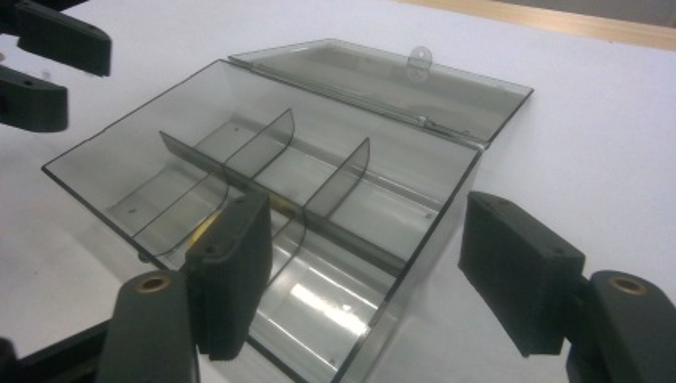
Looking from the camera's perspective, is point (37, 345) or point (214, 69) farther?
point (214, 69)

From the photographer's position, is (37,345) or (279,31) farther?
(279,31)

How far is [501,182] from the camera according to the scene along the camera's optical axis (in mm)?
202

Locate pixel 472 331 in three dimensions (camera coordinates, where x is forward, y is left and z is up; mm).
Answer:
(149, -58, -60)

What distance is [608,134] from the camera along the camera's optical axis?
220 millimetres

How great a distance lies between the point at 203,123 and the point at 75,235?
103mm

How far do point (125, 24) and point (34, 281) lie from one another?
33.8cm

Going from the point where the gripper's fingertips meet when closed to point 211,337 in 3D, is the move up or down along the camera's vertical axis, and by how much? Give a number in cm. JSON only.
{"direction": "down", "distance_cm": 1.9}

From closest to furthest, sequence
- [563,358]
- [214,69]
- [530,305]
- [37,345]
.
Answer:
[530,305] < [563,358] < [37,345] < [214,69]

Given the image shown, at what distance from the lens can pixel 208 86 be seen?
233 mm

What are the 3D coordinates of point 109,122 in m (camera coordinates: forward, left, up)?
(0.275, 0.183, 0.056)

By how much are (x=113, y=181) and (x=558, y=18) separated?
0.445 meters

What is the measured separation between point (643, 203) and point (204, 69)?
26.8 cm

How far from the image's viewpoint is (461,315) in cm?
15.3

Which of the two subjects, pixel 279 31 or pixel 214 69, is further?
pixel 279 31

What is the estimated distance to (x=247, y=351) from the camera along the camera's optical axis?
0.497ft

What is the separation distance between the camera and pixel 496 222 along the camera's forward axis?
7.8 centimetres

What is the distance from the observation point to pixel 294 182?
0.213 metres

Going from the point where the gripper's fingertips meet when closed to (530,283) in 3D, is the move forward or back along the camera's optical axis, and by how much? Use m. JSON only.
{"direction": "back", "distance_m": 0.045}

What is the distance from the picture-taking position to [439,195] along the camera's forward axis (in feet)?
0.631

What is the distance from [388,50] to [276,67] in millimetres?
101

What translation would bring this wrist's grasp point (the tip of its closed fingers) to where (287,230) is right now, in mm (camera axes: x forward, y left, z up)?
(53, 33, -12)

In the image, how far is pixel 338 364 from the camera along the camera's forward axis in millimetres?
143

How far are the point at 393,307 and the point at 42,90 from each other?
16.4 centimetres

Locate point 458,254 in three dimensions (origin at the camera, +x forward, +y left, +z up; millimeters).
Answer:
(173, -60, -32)

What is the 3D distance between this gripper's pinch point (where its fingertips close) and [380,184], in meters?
0.094

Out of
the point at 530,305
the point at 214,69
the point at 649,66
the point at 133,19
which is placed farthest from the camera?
the point at 133,19
